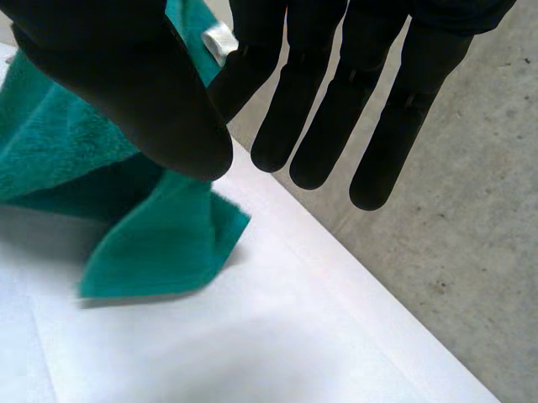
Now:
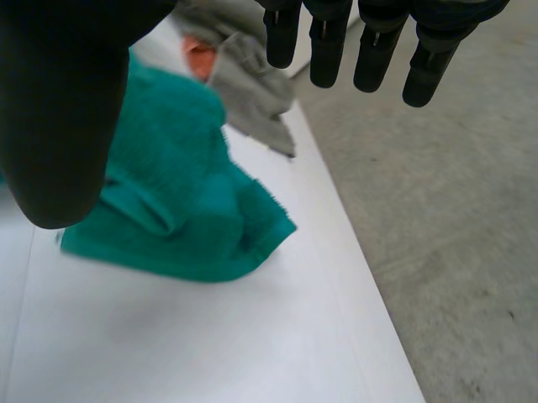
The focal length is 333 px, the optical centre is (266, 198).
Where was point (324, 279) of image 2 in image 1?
[289, 252]
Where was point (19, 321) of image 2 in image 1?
[46, 362]
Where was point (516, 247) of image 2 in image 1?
[424, 162]
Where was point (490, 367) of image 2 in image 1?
[444, 263]
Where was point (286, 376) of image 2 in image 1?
[279, 333]
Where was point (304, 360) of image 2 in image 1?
[291, 317]
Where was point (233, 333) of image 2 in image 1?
[222, 317]
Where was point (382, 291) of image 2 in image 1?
[346, 244]
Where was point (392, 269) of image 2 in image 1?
[345, 222]
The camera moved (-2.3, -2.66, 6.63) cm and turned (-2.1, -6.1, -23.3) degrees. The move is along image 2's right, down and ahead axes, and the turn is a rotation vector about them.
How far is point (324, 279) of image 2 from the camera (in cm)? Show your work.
In image 1: (289, 252)
Lens distortion: small
Without the rotation = (289, 252) rotated by (2.1, 6.1, 23.3) degrees = (303, 252)
Shift in y = 252 - 279 = -27 px
Pixels from centre = 252 - 198 = 54 px
Depth = (focal length · move down - pixels from centre · move ahead) / shift = (333 · (-2.66) - 54 · 6.63) / (-27) = (-885.78 - 358.02) / (-27) = -1243.8 / (-27) = 46.1 cm
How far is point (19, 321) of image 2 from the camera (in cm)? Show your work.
In image 1: (46, 362)
Lens distortion: small
Without the rotation = (46, 362) rotated by (2.1, 6.1, 23.3) degrees = (56, 252)
Shift in y = 252 - 321 = -69 px
Pixels from centre = 252 - 198 = 54 px
Depth = (focal length · move down - pixels from centre · move ahead) / shift = (333 · (-2.66) - 54 · 6.63) / (-69) = (-885.78 - 358.02) / (-69) = -1243.8 / (-69) = 18.0 cm
